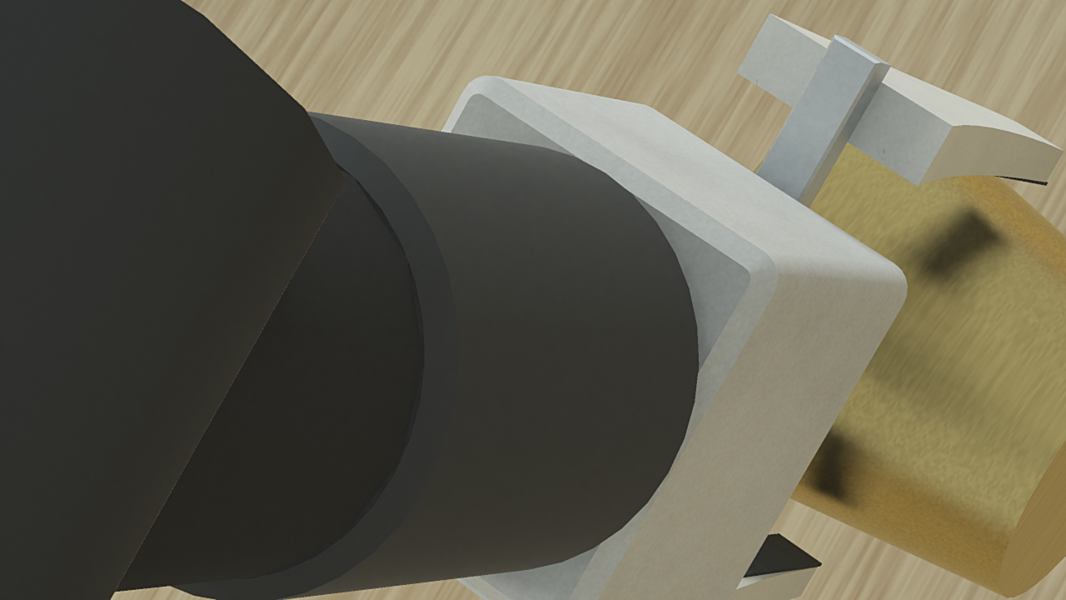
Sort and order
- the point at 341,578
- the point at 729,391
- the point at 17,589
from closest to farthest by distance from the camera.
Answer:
the point at 17,589, the point at 341,578, the point at 729,391

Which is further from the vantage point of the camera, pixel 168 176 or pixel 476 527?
pixel 476 527

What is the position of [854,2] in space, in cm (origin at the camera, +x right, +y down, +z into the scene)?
(9.4, -8.7, 91.0)

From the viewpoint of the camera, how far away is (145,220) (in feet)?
0.971

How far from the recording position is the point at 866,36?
2.974 ft

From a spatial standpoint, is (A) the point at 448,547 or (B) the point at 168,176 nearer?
(B) the point at 168,176

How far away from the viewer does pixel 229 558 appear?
0.356 metres

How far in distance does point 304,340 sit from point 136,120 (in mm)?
55

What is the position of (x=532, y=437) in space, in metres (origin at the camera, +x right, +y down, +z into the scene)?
(0.000, 0.017, 0.390)

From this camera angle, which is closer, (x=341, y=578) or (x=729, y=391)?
(x=341, y=578)

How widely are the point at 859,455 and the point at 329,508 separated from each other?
0.783 ft

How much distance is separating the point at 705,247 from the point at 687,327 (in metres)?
0.013

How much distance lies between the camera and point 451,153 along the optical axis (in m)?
0.396

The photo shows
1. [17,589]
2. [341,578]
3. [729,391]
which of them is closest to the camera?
[17,589]

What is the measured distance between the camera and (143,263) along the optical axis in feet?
0.973

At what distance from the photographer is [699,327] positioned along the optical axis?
435 mm

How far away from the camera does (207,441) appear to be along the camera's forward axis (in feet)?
1.078

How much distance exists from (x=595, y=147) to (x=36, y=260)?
0.547ft

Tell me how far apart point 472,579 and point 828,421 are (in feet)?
0.219

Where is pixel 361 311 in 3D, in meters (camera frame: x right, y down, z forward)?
(-0.020, 0.001, 0.356)

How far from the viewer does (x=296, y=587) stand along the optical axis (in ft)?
1.235

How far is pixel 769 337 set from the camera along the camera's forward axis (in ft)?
1.449

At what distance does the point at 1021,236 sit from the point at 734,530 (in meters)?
0.138
